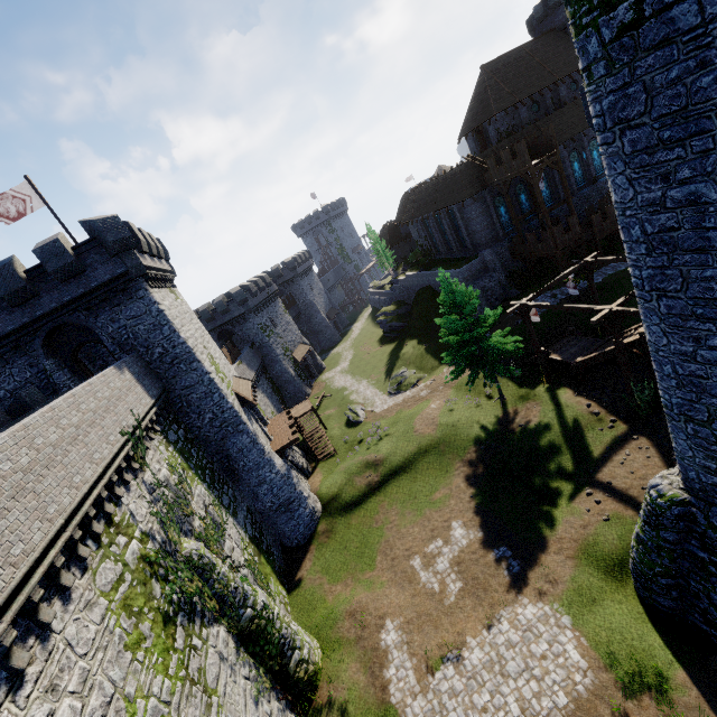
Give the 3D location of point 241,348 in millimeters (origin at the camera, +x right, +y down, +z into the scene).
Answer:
(-17910, -1457, 54844)

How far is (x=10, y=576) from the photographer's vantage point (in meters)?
7.28

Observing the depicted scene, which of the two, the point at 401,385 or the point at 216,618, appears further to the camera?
the point at 401,385

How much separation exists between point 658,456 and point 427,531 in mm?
12399

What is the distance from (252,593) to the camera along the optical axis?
1545cm

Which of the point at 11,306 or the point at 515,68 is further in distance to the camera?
the point at 515,68

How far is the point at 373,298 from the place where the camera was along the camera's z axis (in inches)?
2685

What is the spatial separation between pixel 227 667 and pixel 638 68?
64.2ft

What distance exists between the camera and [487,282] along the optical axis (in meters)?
38.5

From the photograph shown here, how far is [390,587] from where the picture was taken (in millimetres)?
18750

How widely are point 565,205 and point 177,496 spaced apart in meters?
46.8

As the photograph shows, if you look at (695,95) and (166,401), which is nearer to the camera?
(695,95)

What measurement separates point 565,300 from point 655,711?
2824 cm

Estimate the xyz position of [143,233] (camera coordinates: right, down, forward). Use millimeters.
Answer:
(-14026, -8167, 23438)

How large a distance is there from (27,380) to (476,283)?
37100mm

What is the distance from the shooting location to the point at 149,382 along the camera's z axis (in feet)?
64.5

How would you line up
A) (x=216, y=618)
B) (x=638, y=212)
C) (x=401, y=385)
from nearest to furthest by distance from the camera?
(x=638, y=212), (x=216, y=618), (x=401, y=385)

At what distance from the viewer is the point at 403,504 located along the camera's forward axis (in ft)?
79.0

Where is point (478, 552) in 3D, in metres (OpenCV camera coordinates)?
(6.13, 9.89, 18.25)

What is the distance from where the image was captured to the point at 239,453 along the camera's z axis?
76.9ft

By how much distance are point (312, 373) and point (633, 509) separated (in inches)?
1749

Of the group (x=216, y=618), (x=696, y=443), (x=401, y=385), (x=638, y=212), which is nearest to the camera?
(x=638, y=212)

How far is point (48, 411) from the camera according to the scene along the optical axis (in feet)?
36.4
